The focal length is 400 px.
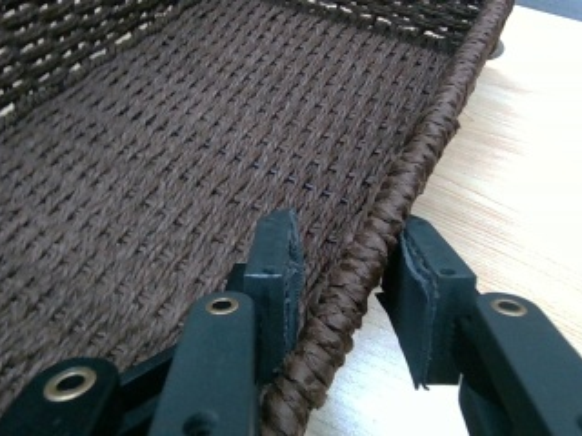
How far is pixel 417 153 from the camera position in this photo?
0.376 feet

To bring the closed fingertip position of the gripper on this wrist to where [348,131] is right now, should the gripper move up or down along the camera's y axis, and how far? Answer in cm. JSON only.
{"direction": "up", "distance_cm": 5.8}

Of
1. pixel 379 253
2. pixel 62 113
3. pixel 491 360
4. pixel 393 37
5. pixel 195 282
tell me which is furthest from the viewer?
pixel 393 37

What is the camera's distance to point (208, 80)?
27.1 centimetres

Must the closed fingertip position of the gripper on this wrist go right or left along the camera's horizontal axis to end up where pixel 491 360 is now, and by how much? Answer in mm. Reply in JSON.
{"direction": "right", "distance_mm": 17}

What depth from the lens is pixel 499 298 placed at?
7.0 cm

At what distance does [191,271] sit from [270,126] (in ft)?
0.341

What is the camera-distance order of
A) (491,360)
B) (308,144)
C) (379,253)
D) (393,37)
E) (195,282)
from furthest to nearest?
(393,37)
(308,144)
(195,282)
(379,253)
(491,360)

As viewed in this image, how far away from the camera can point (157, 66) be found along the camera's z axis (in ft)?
0.926

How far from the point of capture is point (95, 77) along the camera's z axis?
0.911 feet

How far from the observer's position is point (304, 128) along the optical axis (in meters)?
0.237

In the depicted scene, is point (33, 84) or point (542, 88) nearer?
point (33, 84)

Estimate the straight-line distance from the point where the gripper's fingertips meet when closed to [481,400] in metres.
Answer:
0.057

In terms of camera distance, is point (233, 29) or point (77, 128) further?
point (233, 29)

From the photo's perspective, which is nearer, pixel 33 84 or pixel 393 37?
pixel 33 84

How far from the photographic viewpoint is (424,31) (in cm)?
28.6

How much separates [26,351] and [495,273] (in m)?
0.226

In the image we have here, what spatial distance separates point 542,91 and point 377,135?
163 millimetres

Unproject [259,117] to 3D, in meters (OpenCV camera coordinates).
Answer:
(-0.019, -0.063, 0.246)

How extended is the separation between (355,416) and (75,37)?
291mm

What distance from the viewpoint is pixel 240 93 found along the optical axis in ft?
0.856

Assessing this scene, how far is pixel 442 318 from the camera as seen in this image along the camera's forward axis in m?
0.073

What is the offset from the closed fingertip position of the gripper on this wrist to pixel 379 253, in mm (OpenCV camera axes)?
(7, 2, -23)

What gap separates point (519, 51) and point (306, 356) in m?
0.351

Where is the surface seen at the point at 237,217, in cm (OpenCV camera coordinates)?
(-2.7, 0.0, 20.2)

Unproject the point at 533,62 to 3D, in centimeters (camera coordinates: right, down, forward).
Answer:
(19.9, -12.8, 31.4)

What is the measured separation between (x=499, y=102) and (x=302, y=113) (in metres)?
0.155
